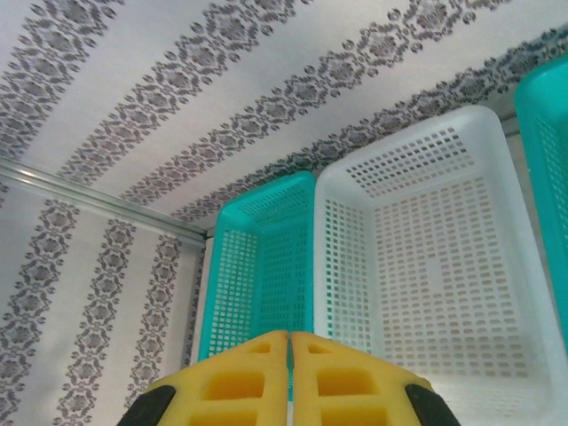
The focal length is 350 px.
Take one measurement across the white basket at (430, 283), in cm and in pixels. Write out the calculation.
Actual size ≈ 26.6 cm
Edges: (315, 321), (538, 259)
Size in pixels = √((538 - 315)² + (321 - 259)²) = 231 px
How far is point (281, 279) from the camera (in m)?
0.69
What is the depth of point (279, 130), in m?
0.57
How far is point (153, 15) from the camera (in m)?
0.40
